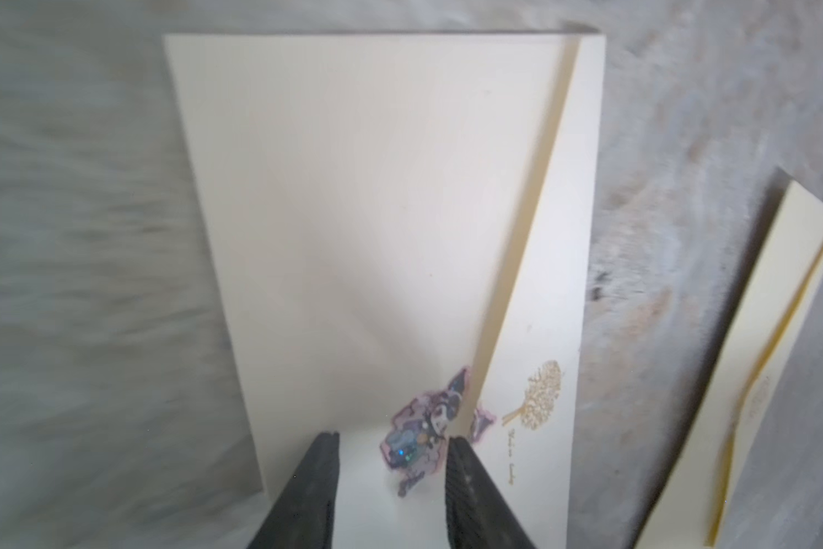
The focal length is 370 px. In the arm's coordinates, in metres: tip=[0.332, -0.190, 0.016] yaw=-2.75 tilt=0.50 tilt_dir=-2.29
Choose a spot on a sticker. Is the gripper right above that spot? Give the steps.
Sticker: at (423, 432)
Where the gripper would land: (372, 430)
Gap right in the image ≈ 0.016 m
Gap up in the image ≈ -0.006 m
Image right, in the arm's axes = (cos(yaw), sin(yaw)) = (cos(-2.75), sin(-2.75)) = (-0.924, -0.382)
Image up, in the arm's axes = (-sin(yaw), cos(yaw)) = (0.382, -0.924)
Move = gap right × image right + gap up × image up = 0.016 × (-0.924, -0.382) + (-0.006) × (0.382, -0.924) = (-0.017, -0.001) m
New position = tip + move = (0.332, -0.190) + (-0.017, -0.001) = (0.315, -0.191) m
Distance to move = √((-0.017)² + (-0.001)²) = 0.017 m
Lined up (within 0.02 m)? 0.017 < 0.02, so yes
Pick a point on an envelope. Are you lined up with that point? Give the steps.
Envelope: at (365, 202)
Where the gripper would land: (372, 430)
Gap right in the image ≈ -0.001 m
Gap up in the image ≈ 0.059 m
Image right, in the arm's axes = (cos(yaw), sin(yaw)) = (cos(-2.75), sin(-2.75)) = (-0.924, -0.382)
Image up, in the arm's axes = (-sin(yaw), cos(yaw)) = (0.382, -0.924)
Move = gap right × image right + gap up × image up = -0.001 × (-0.924, -0.382) + 0.059 × (0.382, -0.924) = (0.023, -0.054) m
New position = tip + move = (0.332, -0.190) + (0.023, -0.054) = (0.355, -0.244) m
Distance to move = √(0.023² + (-0.054)²) = 0.059 m
Lined up (within 0.02 m)? 0.059 ≥ 0.02, so no
